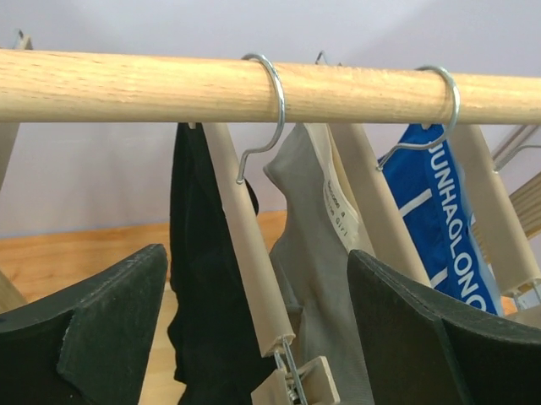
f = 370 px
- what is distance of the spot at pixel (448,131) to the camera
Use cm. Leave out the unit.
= 19.9
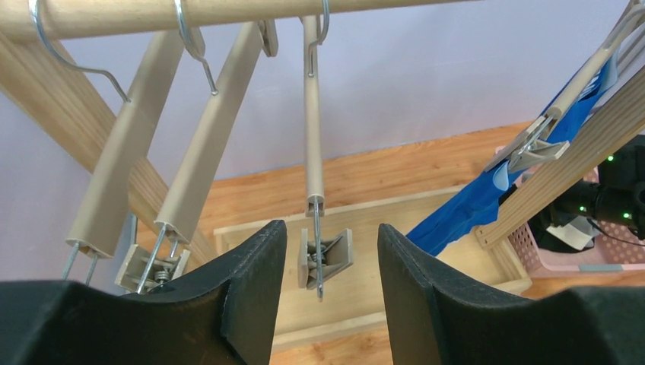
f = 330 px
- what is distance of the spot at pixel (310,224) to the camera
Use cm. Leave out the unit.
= 68.2
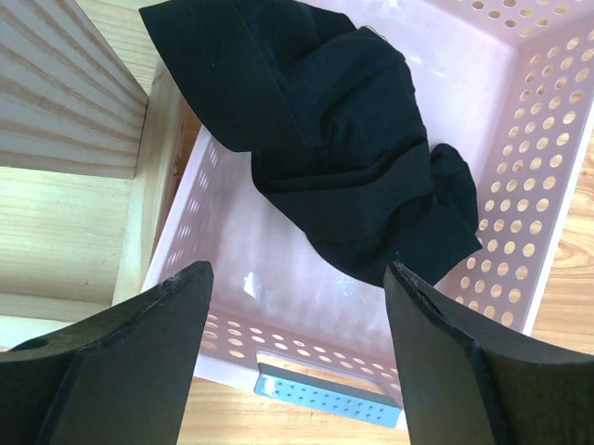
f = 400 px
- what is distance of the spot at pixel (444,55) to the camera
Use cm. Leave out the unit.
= 30.1
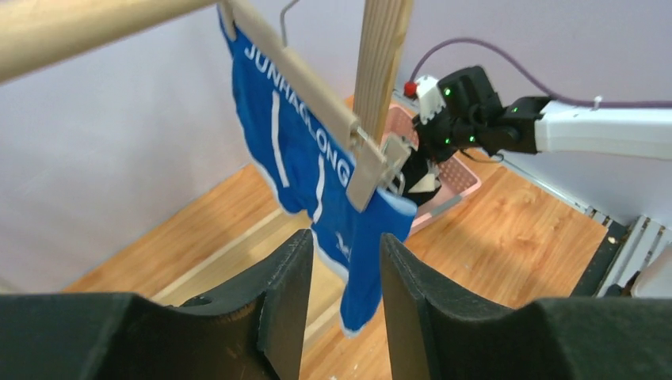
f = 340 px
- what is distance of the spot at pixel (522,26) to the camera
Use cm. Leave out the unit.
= 71.0
